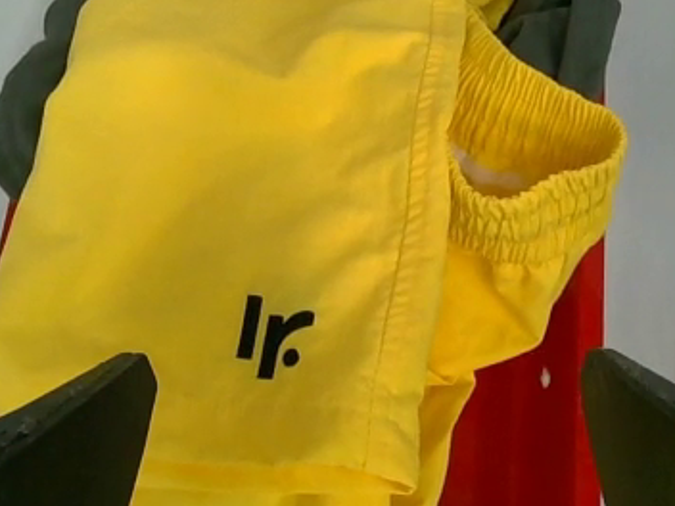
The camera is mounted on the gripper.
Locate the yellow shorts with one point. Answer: (271, 200)
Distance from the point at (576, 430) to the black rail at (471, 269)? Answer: I can't tell, because I don't see any black rail.
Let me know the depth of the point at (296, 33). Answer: about 34.7 cm
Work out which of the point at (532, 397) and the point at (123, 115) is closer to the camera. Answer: the point at (123, 115)
